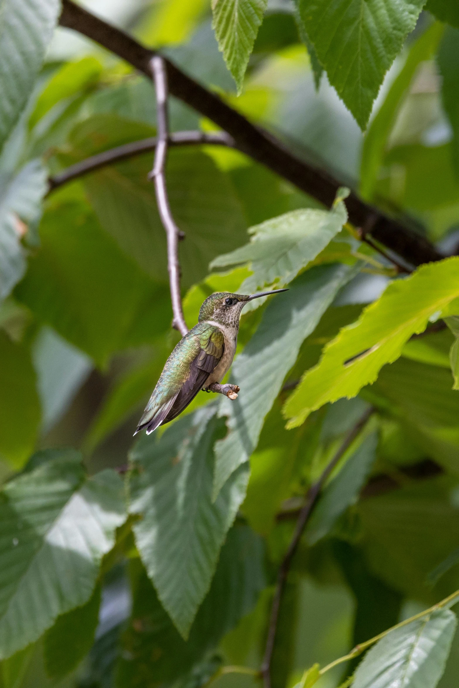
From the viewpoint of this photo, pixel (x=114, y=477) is 63.8 centimetres away.
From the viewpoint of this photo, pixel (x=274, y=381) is 49.0 centimetres away.
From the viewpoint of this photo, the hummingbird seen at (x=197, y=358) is 40.1 centimetres away.
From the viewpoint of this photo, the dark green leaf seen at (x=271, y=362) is 50.5 centimetres away.
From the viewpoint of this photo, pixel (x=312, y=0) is 47.8 centimetres away.
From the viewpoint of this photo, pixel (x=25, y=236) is 73.3 centimetres away.
